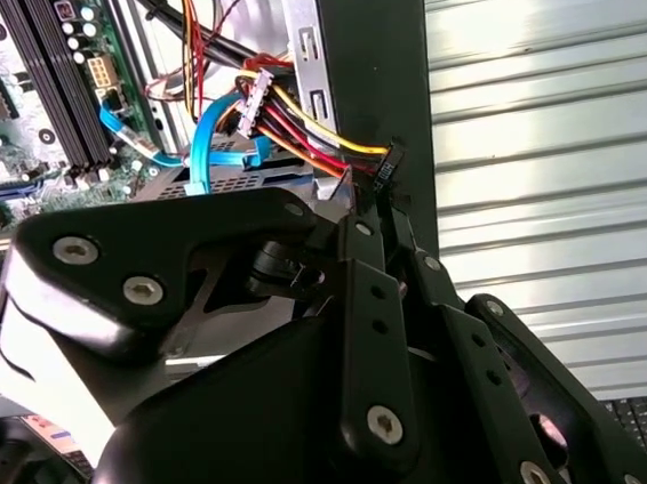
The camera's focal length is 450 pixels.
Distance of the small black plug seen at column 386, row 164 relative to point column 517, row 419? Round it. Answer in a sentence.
The segment joining point column 517, row 419 and the small black plug seen at column 386, row 164 has a length of 0.10 metres.
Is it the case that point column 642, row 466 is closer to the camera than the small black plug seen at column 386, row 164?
yep
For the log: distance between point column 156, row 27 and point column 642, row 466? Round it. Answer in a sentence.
From point column 156, row 27 to point column 642, row 466 it is 0.36 metres.
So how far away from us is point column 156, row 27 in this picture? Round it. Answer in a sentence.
The estimated depth of point column 156, row 27 from the camera is 0.33 metres.
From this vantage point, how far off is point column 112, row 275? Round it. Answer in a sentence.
The estimated depth of point column 112, row 275 from the camera is 0.07 metres.
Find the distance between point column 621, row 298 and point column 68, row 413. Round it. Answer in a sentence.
The Euclidean distance from point column 621, row 298 to point column 68, row 413 measures 0.49 metres.
